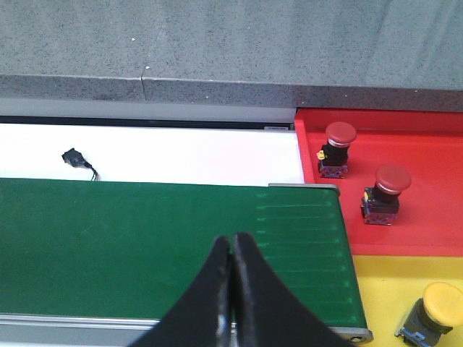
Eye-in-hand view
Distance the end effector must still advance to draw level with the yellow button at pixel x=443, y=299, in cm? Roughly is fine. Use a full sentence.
In the pointing direction, the distance still to close between the jaws and the yellow button at pixel x=443, y=299 is 14 centimetres.

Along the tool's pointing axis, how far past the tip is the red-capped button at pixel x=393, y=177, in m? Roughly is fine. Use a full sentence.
In the pointing direction, the distance still to close between the jaws and the red-capped button at pixel x=393, y=177 is 0.26 metres.

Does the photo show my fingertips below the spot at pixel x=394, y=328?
No.

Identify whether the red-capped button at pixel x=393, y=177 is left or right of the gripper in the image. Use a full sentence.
In this image, the red-capped button at pixel x=393, y=177 sits on the gripper's right.

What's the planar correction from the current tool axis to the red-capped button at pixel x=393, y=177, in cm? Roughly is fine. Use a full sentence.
The gripper should go 18 centimetres to the right and 8 centimetres down.

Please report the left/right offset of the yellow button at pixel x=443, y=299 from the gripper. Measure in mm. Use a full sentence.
Lining my fingers up with the yellow button at pixel x=443, y=299 takes a sideways move of 177 millimetres to the right.

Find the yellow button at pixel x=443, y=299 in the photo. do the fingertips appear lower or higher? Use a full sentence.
In the photo, the fingertips appear higher than the yellow button at pixel x=443, y=299.

